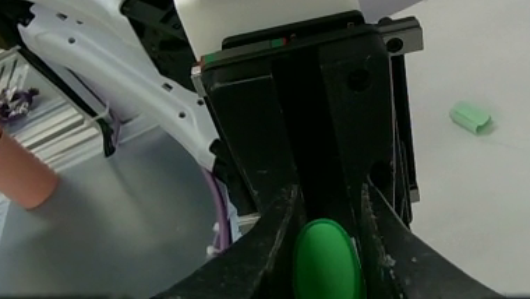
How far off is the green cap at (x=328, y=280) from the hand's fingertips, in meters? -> approx 0.031 meters
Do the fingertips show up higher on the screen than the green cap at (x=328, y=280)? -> yes
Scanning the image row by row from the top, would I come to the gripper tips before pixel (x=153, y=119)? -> no
